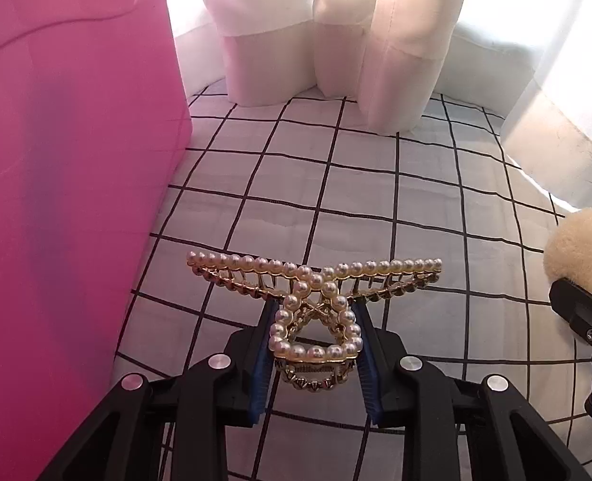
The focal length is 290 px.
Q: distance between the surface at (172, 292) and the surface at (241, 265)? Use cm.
6.7 cm

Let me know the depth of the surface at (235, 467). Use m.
0.110 m

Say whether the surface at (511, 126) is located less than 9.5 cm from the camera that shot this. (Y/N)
N

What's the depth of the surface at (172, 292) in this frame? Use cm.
15.7 cm

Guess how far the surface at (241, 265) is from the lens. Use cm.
11.6 cm

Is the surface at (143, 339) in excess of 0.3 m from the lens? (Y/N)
N

